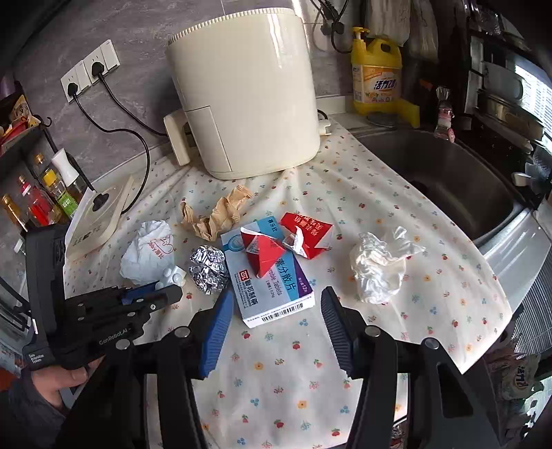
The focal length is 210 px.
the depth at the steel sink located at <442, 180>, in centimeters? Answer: Looks like 40cm.
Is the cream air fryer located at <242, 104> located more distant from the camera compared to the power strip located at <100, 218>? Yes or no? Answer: no
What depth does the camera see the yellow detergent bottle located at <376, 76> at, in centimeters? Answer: It's 36cm away.
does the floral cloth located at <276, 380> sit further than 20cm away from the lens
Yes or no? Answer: no
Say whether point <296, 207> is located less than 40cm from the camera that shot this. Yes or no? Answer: yes
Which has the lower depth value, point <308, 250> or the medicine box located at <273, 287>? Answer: Looks like the medicine box located at <273, 287>.
